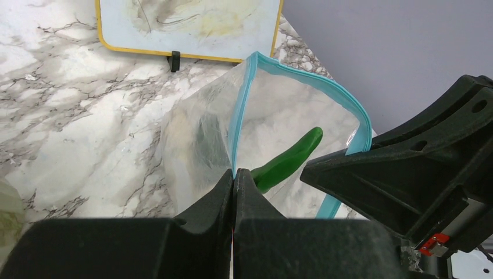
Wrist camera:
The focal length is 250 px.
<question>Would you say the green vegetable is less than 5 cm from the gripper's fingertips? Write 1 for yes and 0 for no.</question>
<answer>1</answer>
